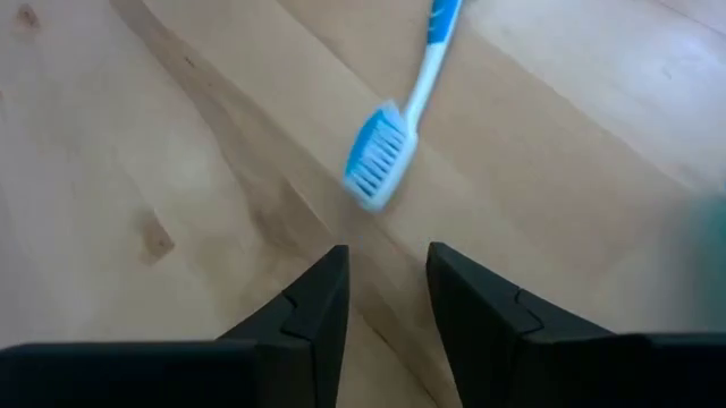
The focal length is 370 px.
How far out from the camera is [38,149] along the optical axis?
5.96 inches

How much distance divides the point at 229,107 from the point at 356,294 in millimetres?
87

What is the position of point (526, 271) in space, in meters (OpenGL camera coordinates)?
(0.048, -0.020, -0.107)

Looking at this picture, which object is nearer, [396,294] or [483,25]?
[396,294]

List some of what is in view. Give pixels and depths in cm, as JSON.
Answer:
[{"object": "blue toothbrush", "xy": [390, 119], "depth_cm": 11.9}]

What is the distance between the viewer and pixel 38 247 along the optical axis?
13.6 centimetres

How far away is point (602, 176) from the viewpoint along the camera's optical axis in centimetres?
11.2

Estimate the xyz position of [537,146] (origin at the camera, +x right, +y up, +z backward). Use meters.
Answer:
(0.057, 0.018, -0.119)

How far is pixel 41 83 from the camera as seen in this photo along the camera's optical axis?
0.163 metres

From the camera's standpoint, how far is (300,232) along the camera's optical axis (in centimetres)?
12.2

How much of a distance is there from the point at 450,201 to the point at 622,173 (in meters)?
0.052

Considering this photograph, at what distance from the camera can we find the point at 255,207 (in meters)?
0.127

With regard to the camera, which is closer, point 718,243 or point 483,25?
point 718,243

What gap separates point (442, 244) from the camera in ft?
0.355

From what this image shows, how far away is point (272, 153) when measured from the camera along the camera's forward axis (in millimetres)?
133

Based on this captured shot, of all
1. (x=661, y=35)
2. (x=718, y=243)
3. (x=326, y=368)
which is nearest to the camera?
(x=326, y=368)

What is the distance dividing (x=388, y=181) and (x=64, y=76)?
15.6 centimetres
